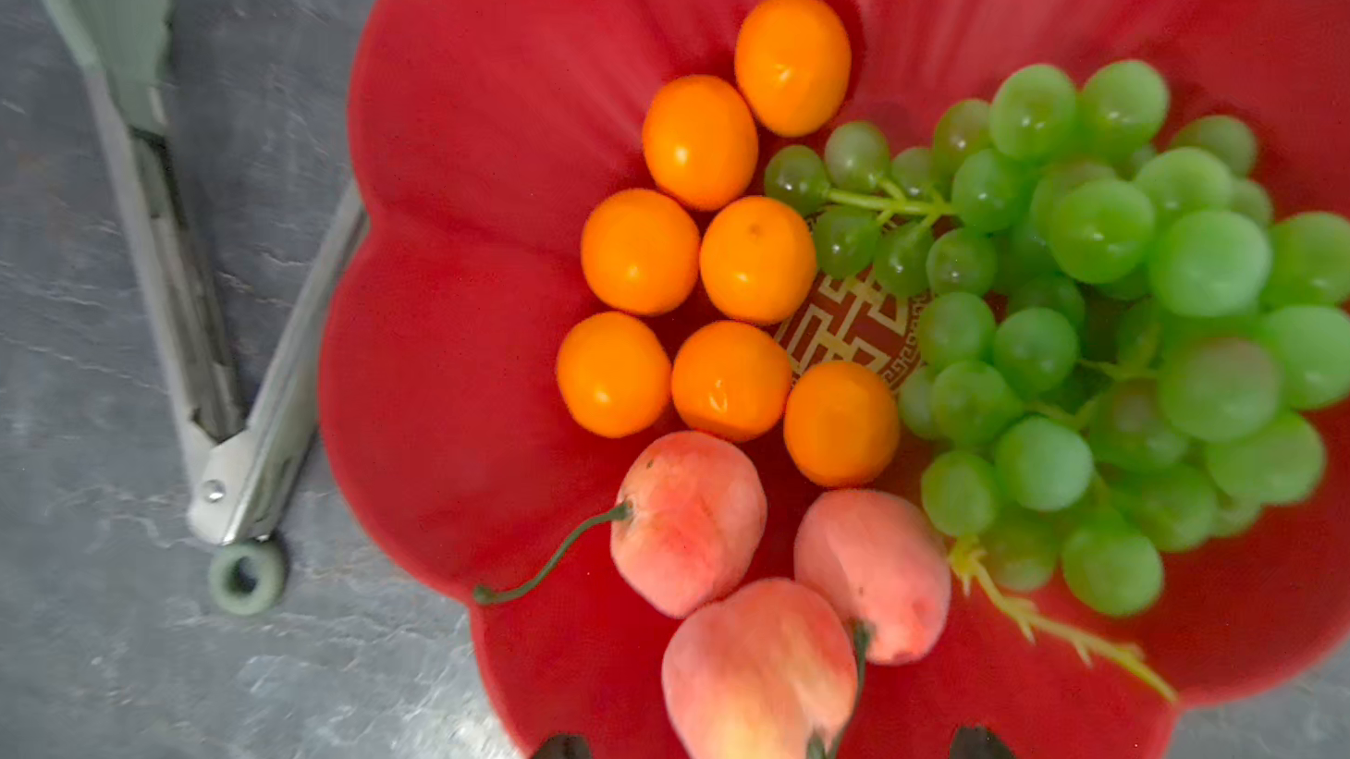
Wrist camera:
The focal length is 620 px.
**Would one of the tangerines turn out too wide for fingers spreading to 2 cm?
1: Yes
2: No**
1

**The grapes at pixel (1147, 289) needs to end up where the bowl at pixel (496, 98) is; how far left/right, up/down and forward/back should it go by the camera's axes?
1: 15.0 cm left, 5.4 cm down, 3.8 cm forward
2: 15.0 cm left, 5.4 cm up, 3.8 cm forward
3: 15.0 cm right, 5.4 cm up, 3.8 cm forward
4: 15.0 cm right, 5.4 cm down, 3.8 cm forward**
2

**Toward the bowl at pixel (496, 98) in the image: is the peach moved up or down?
1: down
2: up**
2

**Which horizontal direction does the bowl at pixel (496, 98) take toward the peach in this image, right or left?
1: left
2: right**
2

**Given that the tangerines won't move, must the grapes go left or right to reach it?
1: right
2: left**
2

**Considering only the vertical axis of the image, is the tangerines down or up from the bowl at pixel (496, 98)?
1: up
2: down**
2

